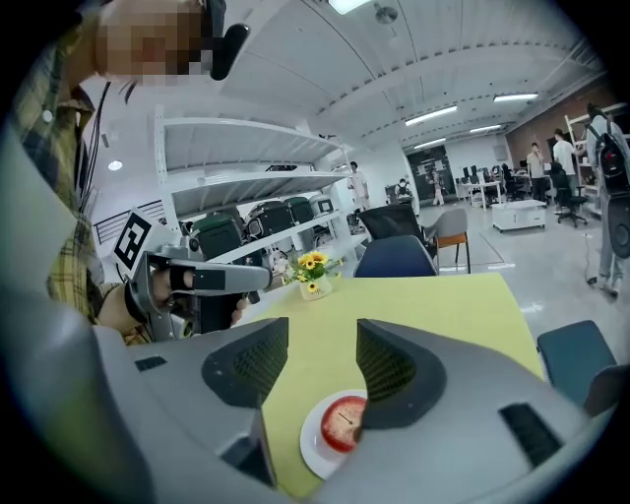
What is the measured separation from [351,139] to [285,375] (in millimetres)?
4780

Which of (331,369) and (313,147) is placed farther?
(313,147)

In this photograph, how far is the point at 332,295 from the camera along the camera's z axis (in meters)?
0.545

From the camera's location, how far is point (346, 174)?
67.97 inches

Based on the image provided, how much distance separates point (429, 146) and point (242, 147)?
645.8 centimetres

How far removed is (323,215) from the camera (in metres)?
1.527

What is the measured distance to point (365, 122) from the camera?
296.1 cm

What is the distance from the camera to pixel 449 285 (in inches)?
13.99

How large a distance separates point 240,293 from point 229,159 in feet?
5.291

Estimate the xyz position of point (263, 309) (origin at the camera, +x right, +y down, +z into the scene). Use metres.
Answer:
(-0.325, 0.357, 0.801)

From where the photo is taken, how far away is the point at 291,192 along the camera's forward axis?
6.071 ft

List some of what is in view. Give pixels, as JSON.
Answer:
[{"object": "apple", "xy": [342, 424]}, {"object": "plate", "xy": [312, 448]}]

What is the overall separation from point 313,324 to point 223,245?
735 millimetres

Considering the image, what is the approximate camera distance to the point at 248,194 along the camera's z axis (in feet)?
4.147

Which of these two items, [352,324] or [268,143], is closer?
[352,324]

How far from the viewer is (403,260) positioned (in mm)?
706

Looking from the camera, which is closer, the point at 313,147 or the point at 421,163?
the point at 313,147

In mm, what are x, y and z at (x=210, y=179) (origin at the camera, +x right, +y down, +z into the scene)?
(-589, -373, 656)
